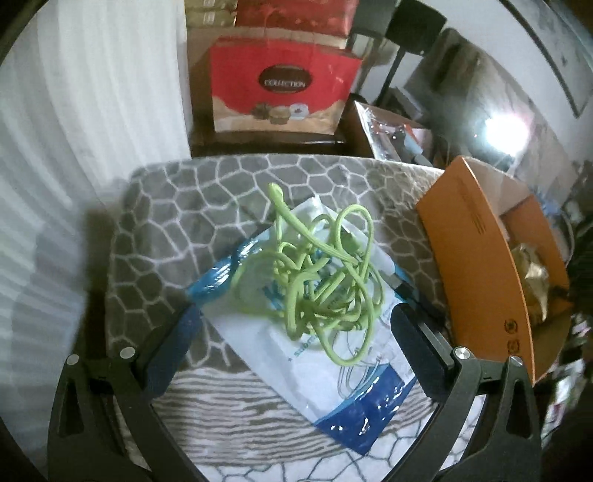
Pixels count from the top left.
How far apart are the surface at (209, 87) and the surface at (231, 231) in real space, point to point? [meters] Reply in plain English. The surface at (209, 87) and the surface at (231, 231) are 0.491 meters apart.
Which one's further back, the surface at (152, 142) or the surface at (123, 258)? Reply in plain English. Comparing how far the surface at (152, 142) and the surface at (123, 258) are from the camera, the farther is the surface at (152, 142).
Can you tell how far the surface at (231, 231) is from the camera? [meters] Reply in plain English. The scene depth at the surface at (231, 231) is 0.205 meters.
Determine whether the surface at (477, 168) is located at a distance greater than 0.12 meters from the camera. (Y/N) Y.
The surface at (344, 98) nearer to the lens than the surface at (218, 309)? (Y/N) N.
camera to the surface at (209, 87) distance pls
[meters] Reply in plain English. In this image, the depth of the surface at (209, 87) is roughly 0.466 meters.
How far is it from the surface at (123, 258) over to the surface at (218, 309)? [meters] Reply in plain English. Between the surface at (123, 258) and the surface at (218, 309), the distance is 0.107 meters.
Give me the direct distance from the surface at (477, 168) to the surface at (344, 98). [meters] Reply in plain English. From the surface at (477, 168) to the surface at (344, 98) it is 0.398 meters.
